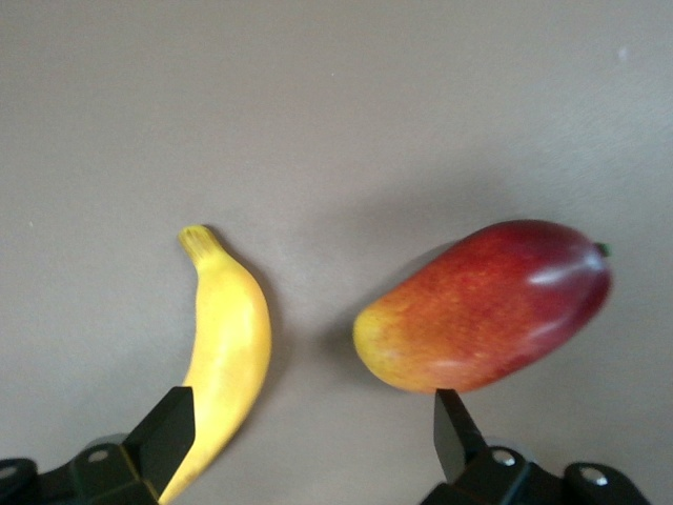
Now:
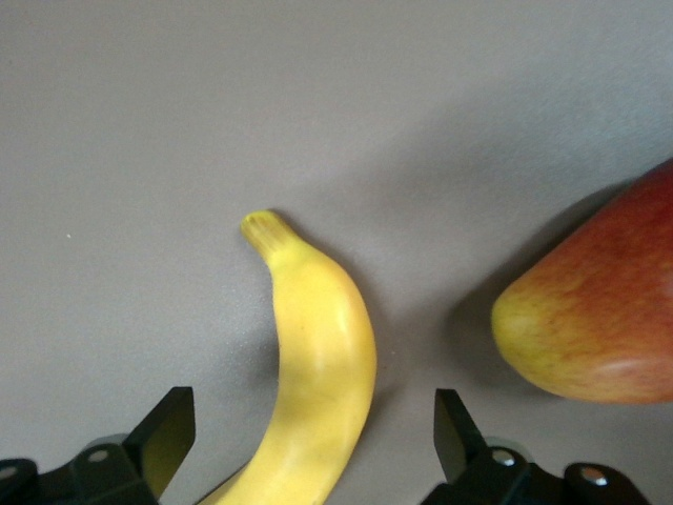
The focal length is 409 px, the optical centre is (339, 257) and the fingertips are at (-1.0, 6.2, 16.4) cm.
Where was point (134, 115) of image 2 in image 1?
[102, 133]
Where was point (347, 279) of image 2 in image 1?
[255, 286]
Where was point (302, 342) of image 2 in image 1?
[213, 330]
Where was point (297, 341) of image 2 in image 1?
[209, 329]
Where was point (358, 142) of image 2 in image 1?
[279, 182]
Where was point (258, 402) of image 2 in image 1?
[175, 376]
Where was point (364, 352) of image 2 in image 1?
[259, 342]
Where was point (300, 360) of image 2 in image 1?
[210, 343]
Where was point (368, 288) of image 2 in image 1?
[273, 296]
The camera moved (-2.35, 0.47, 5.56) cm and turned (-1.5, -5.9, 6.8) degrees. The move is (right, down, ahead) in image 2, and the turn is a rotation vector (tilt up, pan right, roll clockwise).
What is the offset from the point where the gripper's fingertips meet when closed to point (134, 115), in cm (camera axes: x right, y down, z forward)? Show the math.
In image 1: (102, 133)
Lens distortion: small
Corrected for the turn = (102, 133) rotated by (1.5, 5.9, -6.8) degrees = (141, 153)
Disparity in y = 153 - 115 = 38 px
Pixels from centre = 153 - 257 = -104 px
Depth = (focal length * move down - pixels from centre * move ahead) / disparity = (409 * 0.47 - (-104) * 5.56) / 38 = (192.23 - (-578.24)) / 38 = 770.47 / 38 = 20.3 cm
Right of the camera = (x - centre x) * depth / focal length = (134 - 339) * 20.3 / 409 = -10.2 cm
Down from the camera = (y - centre y) * depth / focal length = (115 - 257) * 20.3 / 409 = -7.0 cm
Offset = (right, down, depth) - fingertips = (-10.2, -7.0, 20.3) - (-1.0, 6.2, 16.4) = (-9.2, -13.2, 3.9) cm
Between the fingers? no
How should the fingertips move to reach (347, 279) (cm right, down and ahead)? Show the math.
In image 1: (255, 286)
Lens distortion: small
Corrected for the turn = (255, 286) rotated by (1.5, 5.9, -6.8) degrees = (301, 282)
Disparity in x = 301 - 347 = -46 px
Pixels from centre = 301 - 339 = -38 px
Depth = (focal length * move right - pixels from centre * move ahead) / disparity = (409 * (-2.35) - (-38) * 5.56) / (-46) = (-961.15 - (-211.28)) / (-46) = -749.87 / (-46) = 16.3 cm
Right of the camera = (x - centre x) * depth / focal length = (347 - 339) * 16.3 / 409 = 0.3 cm
Down from the camera = (y - centre y) * depth / focal length = (279 - 257) * 16.3 / 409 = 0.9 cm
Offset = (right, down, depth) - fingertips = (0.3, 0.9, 16.3) - (-1.0, 6.2, 16.4) = (1.3, -5.3, -0.1) cm
Between the fingers? no
